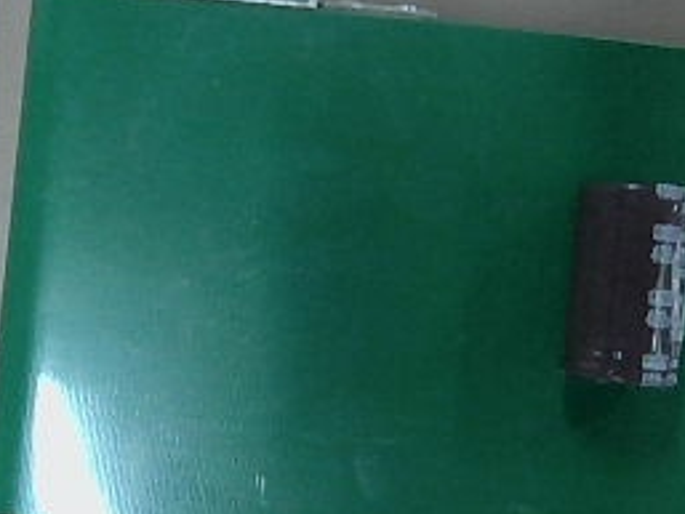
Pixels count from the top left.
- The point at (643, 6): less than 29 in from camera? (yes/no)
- Yes
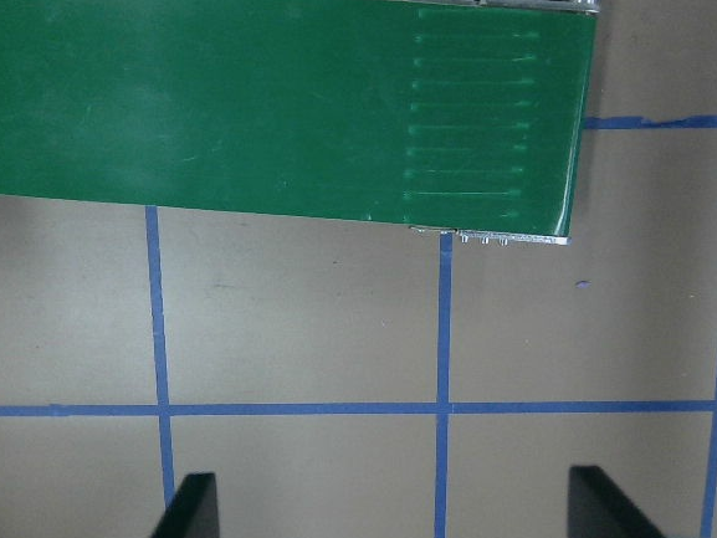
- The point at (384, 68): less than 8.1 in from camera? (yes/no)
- No
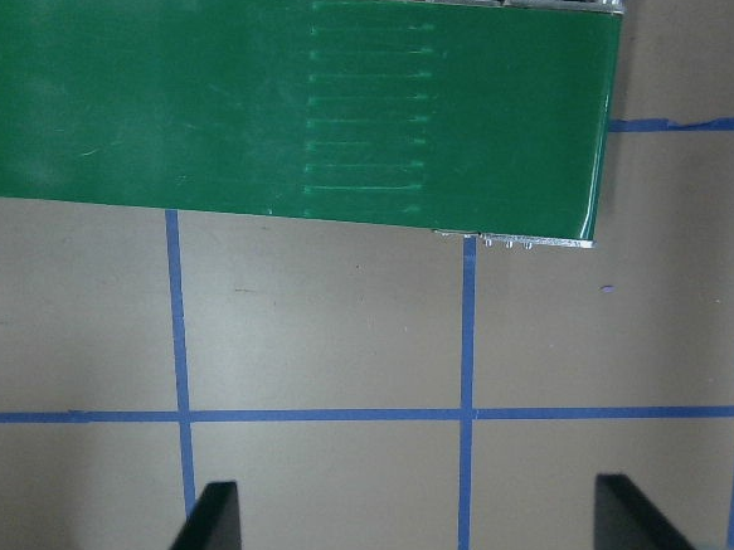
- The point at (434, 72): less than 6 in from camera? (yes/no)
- No
